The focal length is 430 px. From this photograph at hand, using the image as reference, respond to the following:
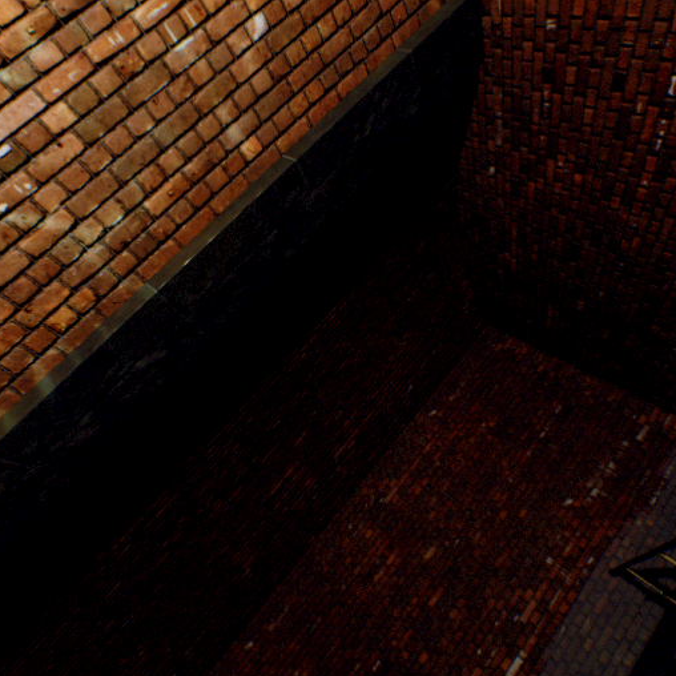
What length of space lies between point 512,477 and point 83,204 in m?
5.88

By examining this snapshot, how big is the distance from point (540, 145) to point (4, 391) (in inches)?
182

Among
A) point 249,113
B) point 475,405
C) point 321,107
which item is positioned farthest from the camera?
point 475,405

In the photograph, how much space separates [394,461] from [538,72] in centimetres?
516

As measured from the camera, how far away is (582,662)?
15.2 feet

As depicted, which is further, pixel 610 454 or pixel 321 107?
pixel 610 454

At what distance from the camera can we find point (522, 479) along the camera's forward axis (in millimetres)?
5842

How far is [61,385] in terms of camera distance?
2465 mm

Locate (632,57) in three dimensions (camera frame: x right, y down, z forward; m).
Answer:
(2.08, -1.97, 3.02)

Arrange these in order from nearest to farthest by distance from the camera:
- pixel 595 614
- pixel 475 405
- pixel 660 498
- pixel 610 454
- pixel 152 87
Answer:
1. pixel 152 87
2. pixel 595 614
3. pixel 660 498
4. pixel 610 454
5. pixel 475 405

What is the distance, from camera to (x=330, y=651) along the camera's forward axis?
5.48 m

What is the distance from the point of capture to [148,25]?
7.59 ft

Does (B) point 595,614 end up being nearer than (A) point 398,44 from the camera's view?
No

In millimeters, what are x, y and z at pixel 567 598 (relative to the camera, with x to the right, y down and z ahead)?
(2771, 3139, 4983)

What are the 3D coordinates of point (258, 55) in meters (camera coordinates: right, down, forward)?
(-0.48, -1.74, 2.69)

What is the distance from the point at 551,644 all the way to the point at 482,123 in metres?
5.83

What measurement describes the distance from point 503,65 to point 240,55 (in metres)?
2.37

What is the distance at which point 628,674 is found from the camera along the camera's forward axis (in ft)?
14.6

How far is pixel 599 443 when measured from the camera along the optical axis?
5.77m

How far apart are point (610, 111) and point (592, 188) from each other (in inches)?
29.7

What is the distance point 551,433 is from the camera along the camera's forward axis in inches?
238

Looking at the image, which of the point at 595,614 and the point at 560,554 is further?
the point at 560,554

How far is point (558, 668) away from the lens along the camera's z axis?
15.3 ft
